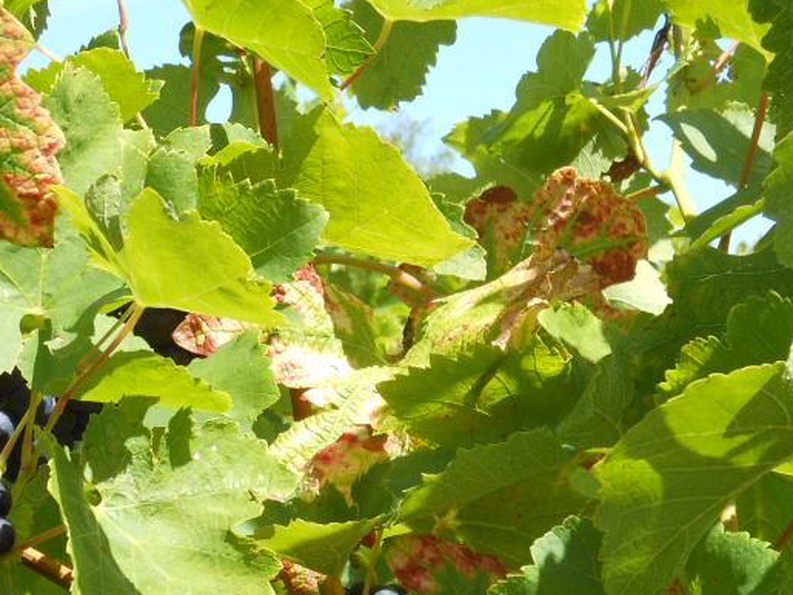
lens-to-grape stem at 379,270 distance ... 774 mm
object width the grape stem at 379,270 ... 5 mm
